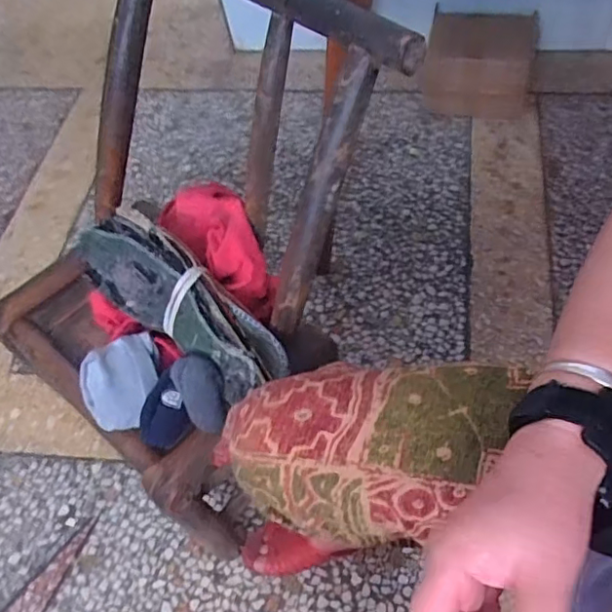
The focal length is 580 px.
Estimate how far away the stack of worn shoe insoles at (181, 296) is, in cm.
60.8
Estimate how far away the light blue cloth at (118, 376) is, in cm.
63.2
